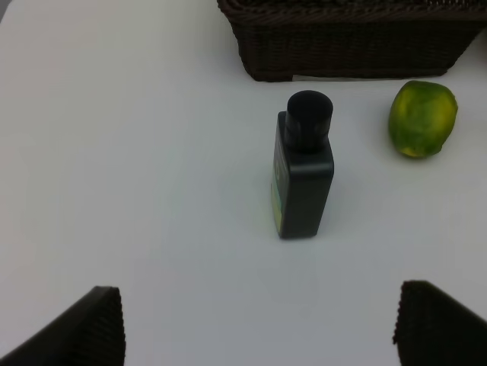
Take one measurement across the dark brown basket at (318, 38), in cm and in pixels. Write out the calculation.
Actual size ≈ 24.2 cm
Opposite edges: (237, 40), (471, 40)
Apparent size = 471 - 237 = 234 px
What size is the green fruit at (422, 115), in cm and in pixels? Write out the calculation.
Actual size ≈ 7.6 cm
Opposite edges: (414, 157), (429, 82)
Apparent size = sqrt((429 - 414)^2 + (157 - 82)^2) = 76 px
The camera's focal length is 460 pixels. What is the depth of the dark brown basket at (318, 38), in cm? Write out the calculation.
Depth = focal length * actual size / apparent size = 460 * 24.2 / 234 = 47.6 cm
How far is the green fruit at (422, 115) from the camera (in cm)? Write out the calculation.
Depth = focal length * actual size / apparent size = 460 * 7.6 / 76 = 46.0 cm
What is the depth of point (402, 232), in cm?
41.9
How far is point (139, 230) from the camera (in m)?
0.416
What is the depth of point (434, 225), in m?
0.424
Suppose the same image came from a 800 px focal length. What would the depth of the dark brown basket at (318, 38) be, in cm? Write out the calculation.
Depth = focal length * actual size / apparent size = 800 * 24.2 / 234 = 82.7 cm
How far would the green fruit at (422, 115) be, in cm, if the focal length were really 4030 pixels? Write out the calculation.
Depth = focal length * actual size / apparent size = 4030 * 7.6 / 76 = 403.0 cm
